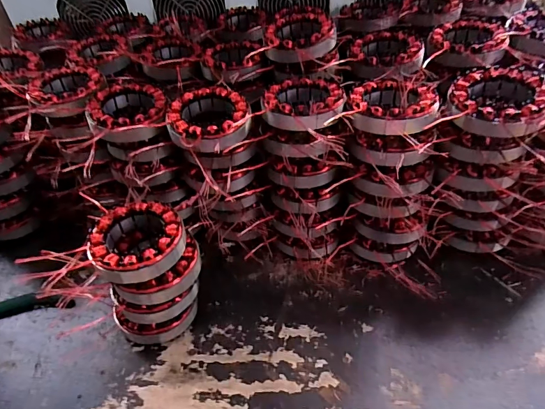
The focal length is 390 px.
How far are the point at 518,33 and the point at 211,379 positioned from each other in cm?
51.0

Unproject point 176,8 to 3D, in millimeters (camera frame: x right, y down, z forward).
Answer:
(-157, -318, 622)

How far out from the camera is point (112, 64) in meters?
0.497

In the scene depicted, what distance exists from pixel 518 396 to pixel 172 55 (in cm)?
55.8

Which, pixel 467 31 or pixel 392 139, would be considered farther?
pixel 467 31

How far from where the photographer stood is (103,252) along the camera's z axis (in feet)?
1.115

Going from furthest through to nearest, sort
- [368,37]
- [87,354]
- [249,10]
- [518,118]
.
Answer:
1. [249,10]
2. [368,37]
3. [87,354]
4. [518,118]

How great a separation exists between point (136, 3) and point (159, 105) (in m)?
0.314

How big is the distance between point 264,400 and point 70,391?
0.618 feet

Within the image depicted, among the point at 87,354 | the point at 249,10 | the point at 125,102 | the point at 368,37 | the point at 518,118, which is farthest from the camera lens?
the point at 249,10

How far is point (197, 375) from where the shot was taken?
1.248 feet

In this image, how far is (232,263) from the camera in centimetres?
48.5

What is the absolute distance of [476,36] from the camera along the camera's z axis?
1.680 feet

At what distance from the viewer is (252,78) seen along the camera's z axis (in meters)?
0.493

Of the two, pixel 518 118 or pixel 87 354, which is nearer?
pixel 518 118

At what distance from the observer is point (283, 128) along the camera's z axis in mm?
401

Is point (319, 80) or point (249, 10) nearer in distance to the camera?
point (319, 80)

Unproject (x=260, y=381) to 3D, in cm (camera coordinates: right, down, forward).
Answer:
(-1.2, 17.0, 37.5)

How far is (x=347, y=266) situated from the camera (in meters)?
0.473

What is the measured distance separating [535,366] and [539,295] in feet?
0.293

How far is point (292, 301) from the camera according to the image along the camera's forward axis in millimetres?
440

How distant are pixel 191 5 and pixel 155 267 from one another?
17.97 inches

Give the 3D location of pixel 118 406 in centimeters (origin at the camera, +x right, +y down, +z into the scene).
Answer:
(-14.4, 18.9, 35.8)
